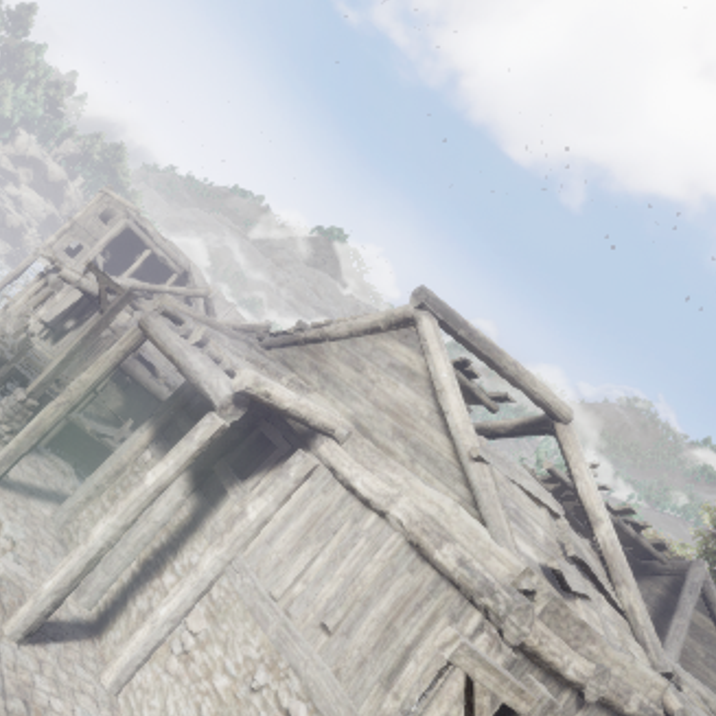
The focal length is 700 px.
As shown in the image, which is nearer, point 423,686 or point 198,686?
point 423,686

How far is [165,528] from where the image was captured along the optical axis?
45.5ft

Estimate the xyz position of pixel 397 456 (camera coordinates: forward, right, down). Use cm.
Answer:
(1195, 60, 157)

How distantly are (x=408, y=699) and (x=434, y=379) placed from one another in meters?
4.76

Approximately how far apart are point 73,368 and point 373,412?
51.6 ft

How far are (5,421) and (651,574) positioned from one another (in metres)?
18.9

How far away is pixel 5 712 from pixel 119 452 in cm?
710

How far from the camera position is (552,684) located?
10.5 m

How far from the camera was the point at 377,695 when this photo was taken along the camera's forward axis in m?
9.66

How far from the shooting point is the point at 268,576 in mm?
11824

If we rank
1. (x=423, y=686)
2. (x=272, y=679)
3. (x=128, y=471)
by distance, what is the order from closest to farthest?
(x=423, y=686) < (x=272, y=679) < (x=128, y=471)

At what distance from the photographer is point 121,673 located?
39.4 feet

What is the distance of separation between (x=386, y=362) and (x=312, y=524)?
10.5ft

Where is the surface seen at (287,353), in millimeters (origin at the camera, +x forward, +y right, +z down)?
(15292, -1583, -167)

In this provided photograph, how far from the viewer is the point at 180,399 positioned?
52.5 ft

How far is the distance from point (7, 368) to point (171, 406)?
298 inches

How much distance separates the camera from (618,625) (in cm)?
1205

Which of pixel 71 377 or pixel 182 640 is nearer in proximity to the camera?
pixel 182 640

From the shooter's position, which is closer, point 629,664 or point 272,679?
point 272,679

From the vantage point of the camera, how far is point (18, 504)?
588 inches

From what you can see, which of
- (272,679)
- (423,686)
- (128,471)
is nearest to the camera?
(423,686)

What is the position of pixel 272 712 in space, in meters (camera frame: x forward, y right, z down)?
(10.40, -1.25, 4.92)

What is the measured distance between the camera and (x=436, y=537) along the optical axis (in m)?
10.4
